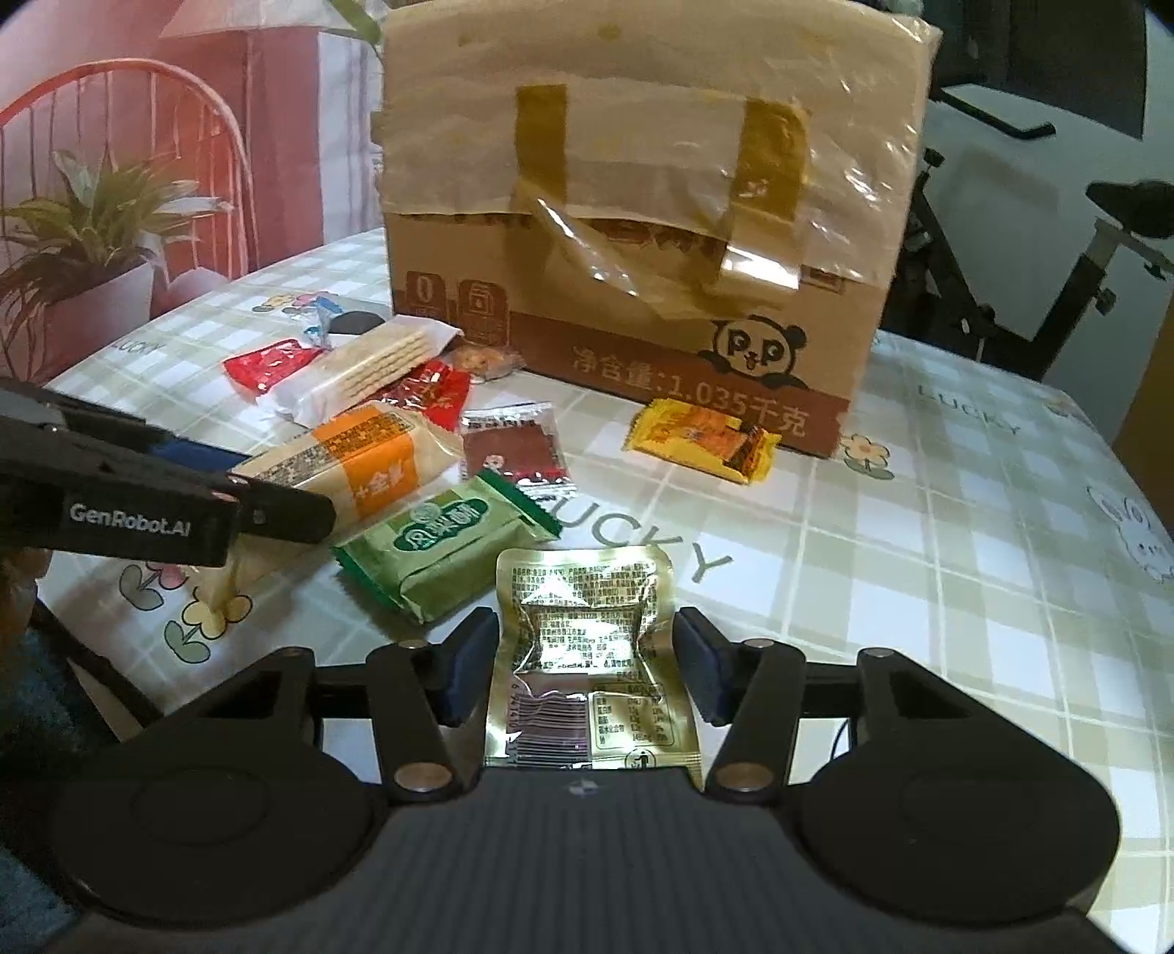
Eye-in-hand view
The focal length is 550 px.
1. What would a ruler say the yellow packet seen at (703, 439) is, lengthwise?
a) 6.8 centimeters
b) 4.1 centimeters
c) 2.5 centimeters
a)
2. The yellow packet seen at (703, 439) to the tall taped cardboard box seen at (658, 197), how far?
a) 5.1 centimeters
b) 11.2 centimeters
b)
3. From where this photo was taken, how far away is the yellow packet seen at (703, 439)?
a) 24.4 centimeters
b) 42.0 centimeters
a)
4. Camera distance of the green packet seen at (430, 558)?
a) 50.6 centimeters
b) 17.3 centimeters
c) 86.5 centimeters
d) 29.6 centimeters
b)
